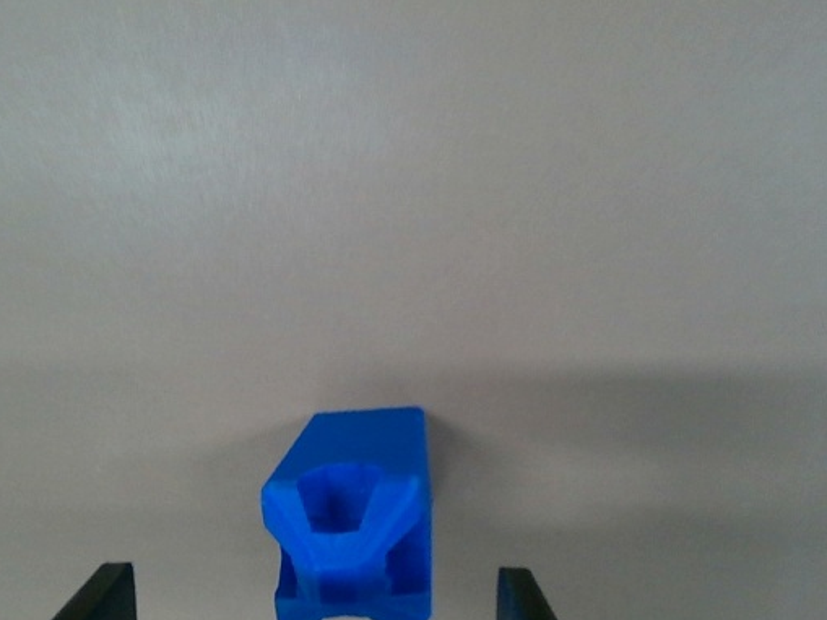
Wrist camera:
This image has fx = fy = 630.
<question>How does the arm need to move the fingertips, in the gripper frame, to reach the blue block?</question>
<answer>0.004m to the right / 0.007m up / 0.025m forward</answer>
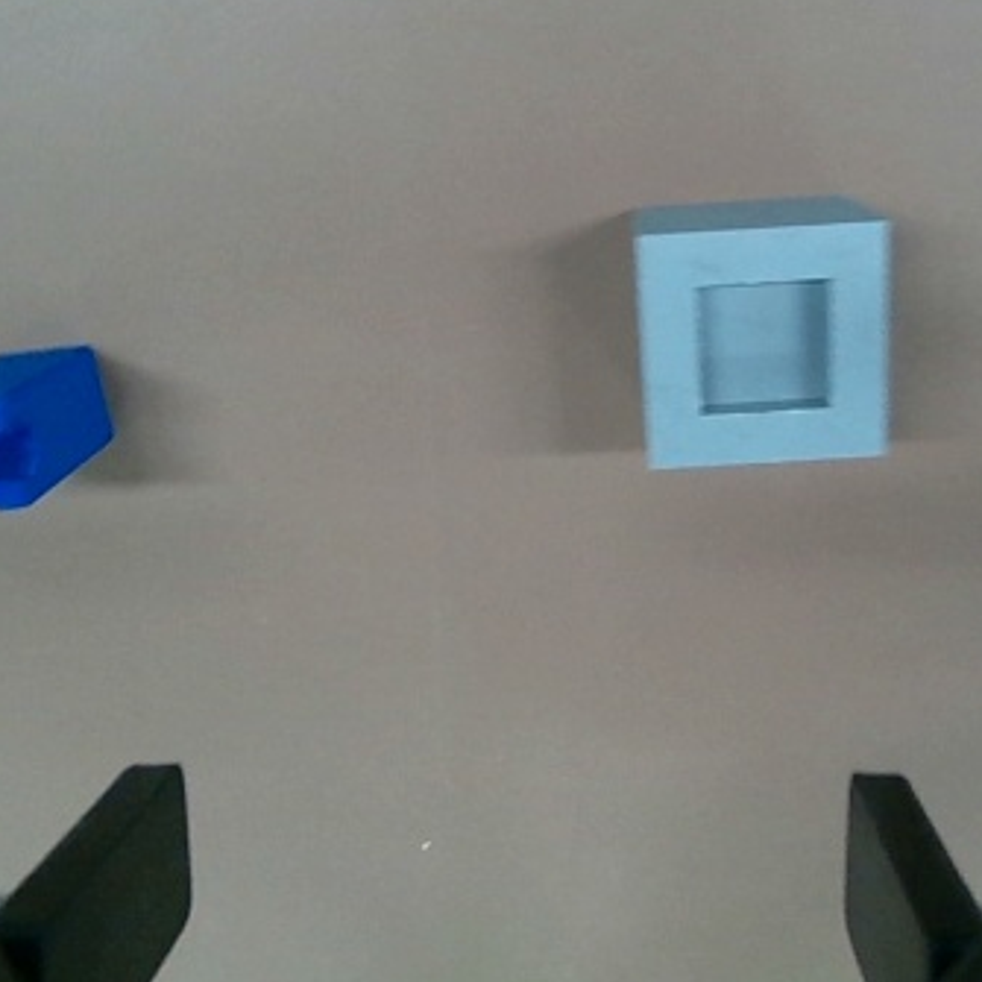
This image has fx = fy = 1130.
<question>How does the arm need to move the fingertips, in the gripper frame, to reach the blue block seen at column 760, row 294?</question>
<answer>0.065m to the right / 0.051m up / 0.278m forward</answer>
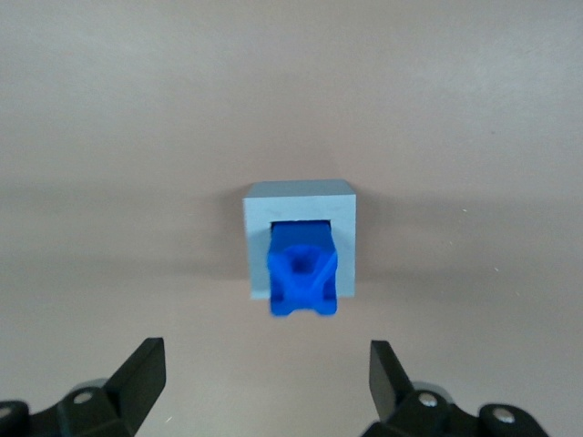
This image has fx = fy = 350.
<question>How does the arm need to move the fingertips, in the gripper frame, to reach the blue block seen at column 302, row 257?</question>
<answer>0.014m to the right / 0.017m up / 0.085m forward</answer>
